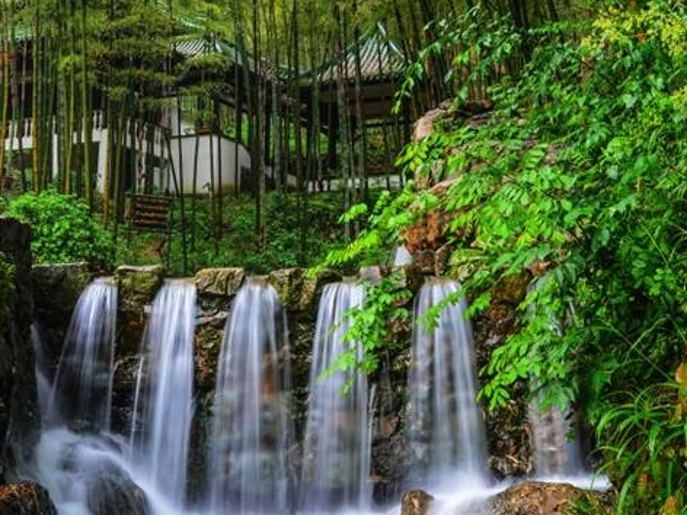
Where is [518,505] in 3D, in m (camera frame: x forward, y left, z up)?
(5.02, -1.10, -1.56)

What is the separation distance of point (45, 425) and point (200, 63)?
9559mm

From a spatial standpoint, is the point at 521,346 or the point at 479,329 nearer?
the point at 521,346

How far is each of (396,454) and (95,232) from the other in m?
5.08

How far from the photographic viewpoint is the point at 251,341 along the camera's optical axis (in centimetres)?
797

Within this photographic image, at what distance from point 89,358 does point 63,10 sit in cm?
586

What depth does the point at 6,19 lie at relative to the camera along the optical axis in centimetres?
1252

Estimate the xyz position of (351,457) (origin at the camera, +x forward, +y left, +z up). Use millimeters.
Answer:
(7414, -74, -1864)

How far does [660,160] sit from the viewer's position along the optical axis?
3.16 meters

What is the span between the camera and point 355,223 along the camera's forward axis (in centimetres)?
1395

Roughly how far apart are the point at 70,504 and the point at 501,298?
4.06m

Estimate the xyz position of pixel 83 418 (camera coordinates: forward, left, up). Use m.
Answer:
(7.76, 2.54, -1.57)

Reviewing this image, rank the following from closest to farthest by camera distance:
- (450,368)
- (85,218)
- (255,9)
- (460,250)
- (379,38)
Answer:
(460,250) → (450,368) → (85,218) → (255,9) → (379,38)

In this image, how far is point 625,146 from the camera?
3143 mm

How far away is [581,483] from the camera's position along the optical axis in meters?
6.26

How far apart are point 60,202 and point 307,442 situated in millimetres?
4623

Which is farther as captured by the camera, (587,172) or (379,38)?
(379,38)

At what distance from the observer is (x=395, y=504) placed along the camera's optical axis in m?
7.19

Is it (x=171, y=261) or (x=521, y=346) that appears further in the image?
(x=171, y=261)

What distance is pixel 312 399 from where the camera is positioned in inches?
304

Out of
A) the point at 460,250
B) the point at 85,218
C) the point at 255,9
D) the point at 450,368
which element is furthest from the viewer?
the point at 255,9

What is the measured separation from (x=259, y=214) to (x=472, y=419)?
26.2 feet

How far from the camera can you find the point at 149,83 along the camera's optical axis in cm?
1576
